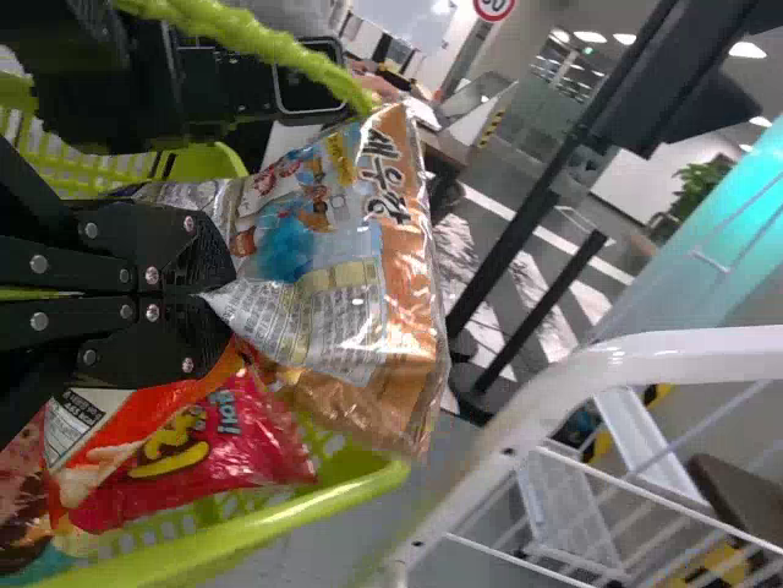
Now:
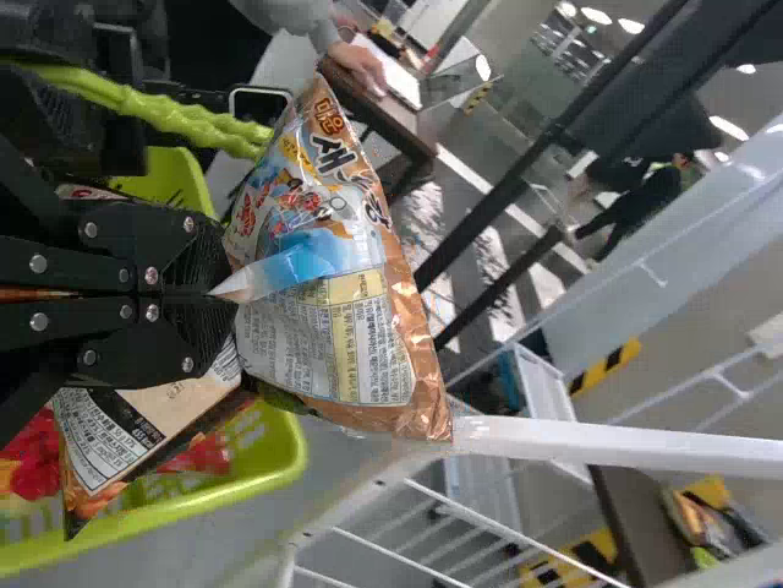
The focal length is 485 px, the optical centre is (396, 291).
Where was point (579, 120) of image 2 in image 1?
[603, 117]
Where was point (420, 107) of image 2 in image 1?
[439, 127]
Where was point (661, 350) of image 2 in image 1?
hidden
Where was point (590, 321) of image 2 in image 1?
[651, 325]
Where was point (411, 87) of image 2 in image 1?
[427, 112]
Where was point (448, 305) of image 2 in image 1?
[495, 334]
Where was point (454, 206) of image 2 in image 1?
[483, 237]
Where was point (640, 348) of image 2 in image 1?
hidden
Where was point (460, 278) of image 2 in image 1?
[502, 306]
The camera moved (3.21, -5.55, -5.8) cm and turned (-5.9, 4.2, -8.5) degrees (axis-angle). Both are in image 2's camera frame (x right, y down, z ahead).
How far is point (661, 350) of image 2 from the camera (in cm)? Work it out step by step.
In image 1: hidden, so can't triangulate
Estimated depth ≈ 176.2 cm
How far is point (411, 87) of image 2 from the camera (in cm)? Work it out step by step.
In image 1: (427, 112)
Lens distortion: small
With the camera's turn undone = (427, 112) rotated by (5.9, -4.2, 8.5) degrees = (423, 58)
Shift in y = 58 - 87 = -29 px
Pixels from centre = 58 - 291 = -233 px
Depth = (focal length · move down - pixels from centre · move ahead) / shift = (485 · (-5.55) - (-233) · (-5.8)) / (-29) = (-2691.75 - 1351.4) / (-29) = -4043.15 / (-29) = 139.4 cm
